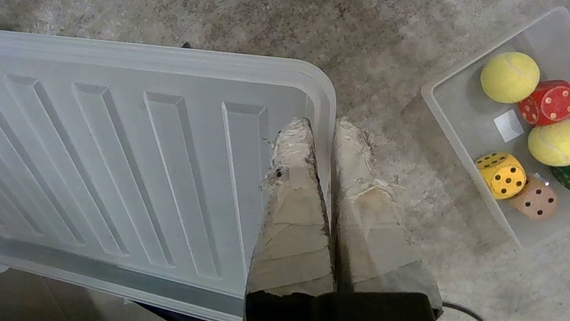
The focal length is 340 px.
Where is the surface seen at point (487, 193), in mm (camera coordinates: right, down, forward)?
(260, 42, 430)

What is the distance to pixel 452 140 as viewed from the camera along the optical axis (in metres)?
0.45

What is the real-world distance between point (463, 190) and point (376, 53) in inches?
9.38

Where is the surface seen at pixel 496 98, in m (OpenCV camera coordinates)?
(0.270, -0.079, 0.423)

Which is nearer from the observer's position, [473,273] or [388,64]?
[388,64]

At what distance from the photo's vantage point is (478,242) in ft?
1.69

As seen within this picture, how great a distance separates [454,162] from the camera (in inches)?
19.15

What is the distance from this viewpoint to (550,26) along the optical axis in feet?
1.24

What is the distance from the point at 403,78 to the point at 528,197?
0.23m

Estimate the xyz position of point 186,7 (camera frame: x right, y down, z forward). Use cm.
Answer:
(-13.5, -20.9, 46.0)

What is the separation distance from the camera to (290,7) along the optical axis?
45.1 centimetres

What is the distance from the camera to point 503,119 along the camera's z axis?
0.47 meters

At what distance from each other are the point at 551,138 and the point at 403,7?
25.5 centimetres

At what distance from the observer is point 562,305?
20.89 inches

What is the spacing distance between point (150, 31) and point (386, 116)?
353mm

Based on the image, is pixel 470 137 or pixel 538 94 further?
pixel 470 137

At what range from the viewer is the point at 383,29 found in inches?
17.70

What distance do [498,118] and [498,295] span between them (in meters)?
0.28

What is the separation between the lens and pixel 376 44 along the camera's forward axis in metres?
0.46

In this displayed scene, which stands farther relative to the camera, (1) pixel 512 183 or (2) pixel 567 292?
(2) pixel 567 292

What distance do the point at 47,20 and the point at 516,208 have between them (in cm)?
70.4
